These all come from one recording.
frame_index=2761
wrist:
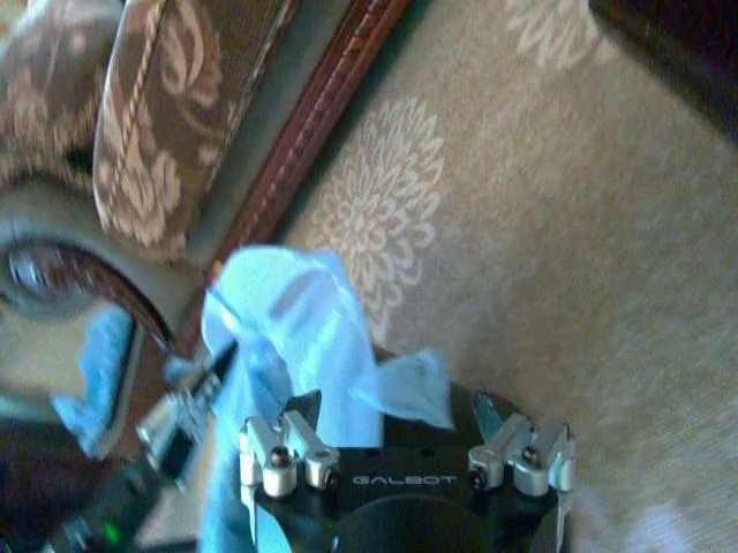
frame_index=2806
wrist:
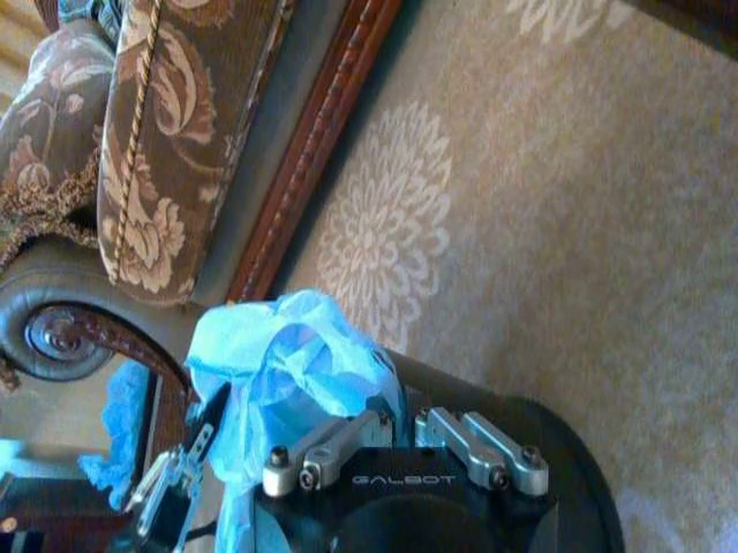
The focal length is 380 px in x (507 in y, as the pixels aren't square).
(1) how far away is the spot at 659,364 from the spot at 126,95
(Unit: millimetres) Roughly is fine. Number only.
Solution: 791
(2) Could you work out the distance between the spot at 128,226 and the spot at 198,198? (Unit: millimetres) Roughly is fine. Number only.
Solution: 144
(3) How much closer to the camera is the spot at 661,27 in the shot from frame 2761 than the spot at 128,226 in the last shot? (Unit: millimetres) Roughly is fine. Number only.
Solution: 362
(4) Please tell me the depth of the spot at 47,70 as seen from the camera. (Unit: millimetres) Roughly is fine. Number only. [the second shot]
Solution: 877
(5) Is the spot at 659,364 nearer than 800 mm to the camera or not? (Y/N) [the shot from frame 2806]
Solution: Y
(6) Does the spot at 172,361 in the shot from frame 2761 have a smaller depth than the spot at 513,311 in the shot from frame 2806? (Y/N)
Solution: N
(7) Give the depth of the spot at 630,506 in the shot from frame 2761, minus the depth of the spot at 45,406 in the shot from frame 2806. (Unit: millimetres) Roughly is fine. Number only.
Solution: -1684
